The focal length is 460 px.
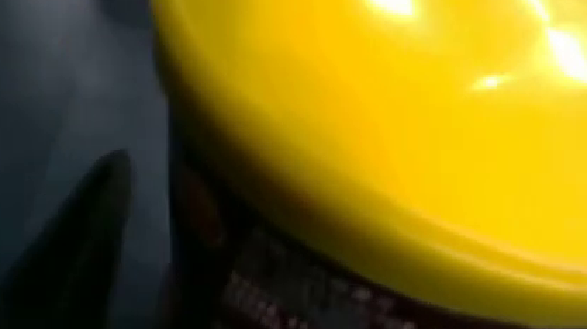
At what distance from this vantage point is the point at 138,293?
219 millimetres

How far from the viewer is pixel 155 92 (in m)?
0.297

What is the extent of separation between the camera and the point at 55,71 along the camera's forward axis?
0.952ft

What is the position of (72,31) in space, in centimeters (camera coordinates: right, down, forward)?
(-15.5, -9.3, 31.6)

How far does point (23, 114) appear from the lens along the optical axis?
263 millimetres

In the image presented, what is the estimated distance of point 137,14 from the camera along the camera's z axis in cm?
34.0

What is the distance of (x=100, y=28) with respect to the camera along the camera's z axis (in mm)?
322

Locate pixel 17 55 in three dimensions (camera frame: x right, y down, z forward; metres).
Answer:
(-0.180, -0.071, 0.290)

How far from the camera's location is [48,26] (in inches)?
12.33

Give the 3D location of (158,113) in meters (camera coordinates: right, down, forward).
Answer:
(-0.085, -0.032, 0.288)

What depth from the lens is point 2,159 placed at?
241 mm

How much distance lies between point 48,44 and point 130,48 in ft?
0.177

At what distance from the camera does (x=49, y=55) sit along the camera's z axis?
11.69 inches

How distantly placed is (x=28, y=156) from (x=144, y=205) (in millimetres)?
71
